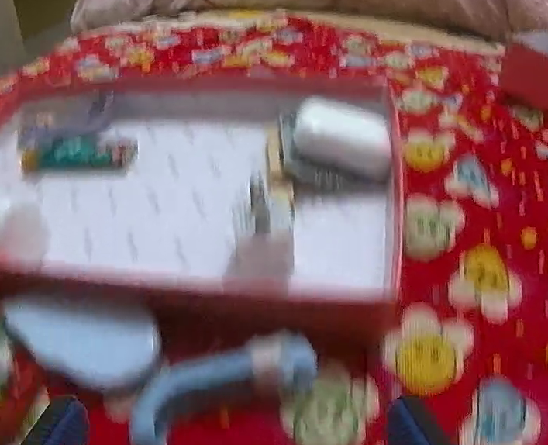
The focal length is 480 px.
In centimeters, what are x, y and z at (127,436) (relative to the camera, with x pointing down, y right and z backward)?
(8.1, -5.6, -16.4)

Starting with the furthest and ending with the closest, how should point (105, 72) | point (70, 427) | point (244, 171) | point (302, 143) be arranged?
point (105, 72) > point (244, 171) > point (302, 143) > point (70, 427)

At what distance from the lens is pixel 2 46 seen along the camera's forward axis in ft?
3.97

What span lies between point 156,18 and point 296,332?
0.72m

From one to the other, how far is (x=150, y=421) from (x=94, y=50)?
521mm

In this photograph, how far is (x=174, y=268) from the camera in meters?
0.22

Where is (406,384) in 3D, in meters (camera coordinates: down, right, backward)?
(0.063, 0.054, -0.178)

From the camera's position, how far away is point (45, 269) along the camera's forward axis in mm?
186

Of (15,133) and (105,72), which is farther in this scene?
(105,72)

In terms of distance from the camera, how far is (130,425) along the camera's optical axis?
0.15m

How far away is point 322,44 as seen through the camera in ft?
1.63

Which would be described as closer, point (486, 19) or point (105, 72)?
point (105, 72)

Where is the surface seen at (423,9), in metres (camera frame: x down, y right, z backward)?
(-0.329, 0.231, -0.657)

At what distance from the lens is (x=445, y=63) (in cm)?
46.5

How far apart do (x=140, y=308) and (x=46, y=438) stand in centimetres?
10.9

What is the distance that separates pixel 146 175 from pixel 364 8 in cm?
56.1

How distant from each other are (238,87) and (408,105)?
0.419 feet

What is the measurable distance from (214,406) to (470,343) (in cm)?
11.1

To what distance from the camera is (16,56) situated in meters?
1.23

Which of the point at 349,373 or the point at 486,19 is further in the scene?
the point at 486,19

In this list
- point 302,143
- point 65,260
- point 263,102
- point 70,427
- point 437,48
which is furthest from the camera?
point 437,48

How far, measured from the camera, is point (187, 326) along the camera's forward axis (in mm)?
200

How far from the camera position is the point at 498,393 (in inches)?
6.65
